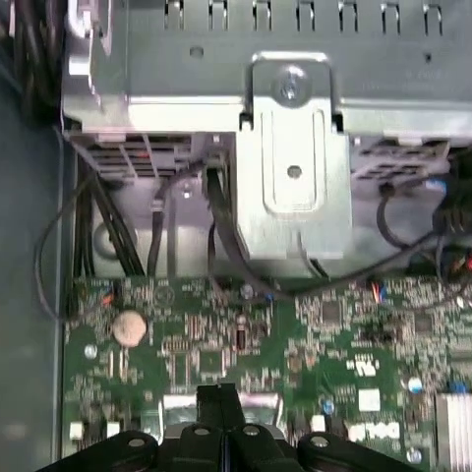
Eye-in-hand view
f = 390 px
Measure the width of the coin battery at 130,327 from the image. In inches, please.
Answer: 0.8 inches
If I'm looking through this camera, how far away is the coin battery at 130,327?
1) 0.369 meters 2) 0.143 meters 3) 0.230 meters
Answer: 3
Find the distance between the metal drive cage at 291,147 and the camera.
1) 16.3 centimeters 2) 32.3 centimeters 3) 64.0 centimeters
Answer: 1
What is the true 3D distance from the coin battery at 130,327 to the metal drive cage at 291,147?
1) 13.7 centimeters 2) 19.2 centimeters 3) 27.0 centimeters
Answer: 1
